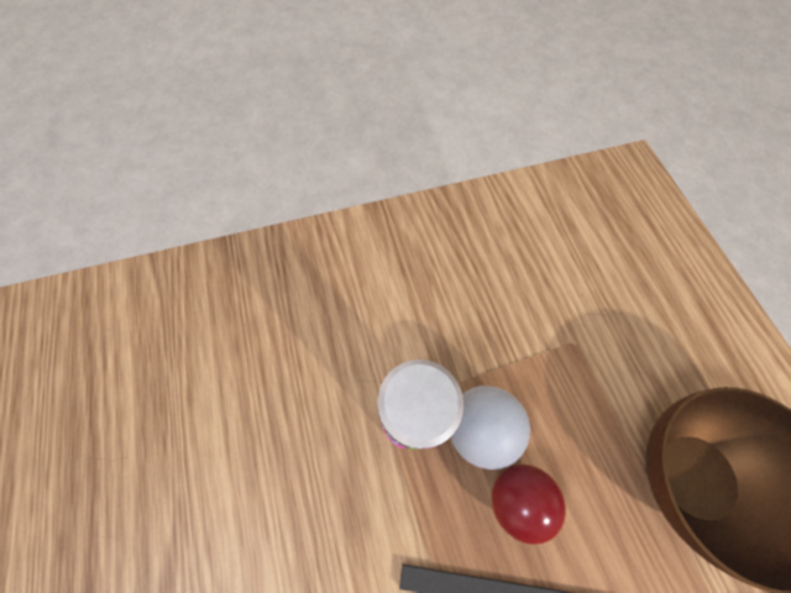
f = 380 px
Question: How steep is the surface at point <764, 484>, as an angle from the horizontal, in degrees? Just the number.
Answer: 44

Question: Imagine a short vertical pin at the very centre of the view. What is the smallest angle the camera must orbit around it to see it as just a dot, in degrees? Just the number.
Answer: 22

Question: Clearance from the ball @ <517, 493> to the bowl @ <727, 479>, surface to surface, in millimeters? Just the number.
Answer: 69

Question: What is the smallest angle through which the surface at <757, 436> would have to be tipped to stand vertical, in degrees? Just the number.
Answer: 36

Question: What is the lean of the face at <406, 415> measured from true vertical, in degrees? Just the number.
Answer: 90

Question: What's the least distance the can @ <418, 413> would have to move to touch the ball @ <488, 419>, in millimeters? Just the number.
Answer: 6

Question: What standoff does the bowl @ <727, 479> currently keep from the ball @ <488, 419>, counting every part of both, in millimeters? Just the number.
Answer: 94

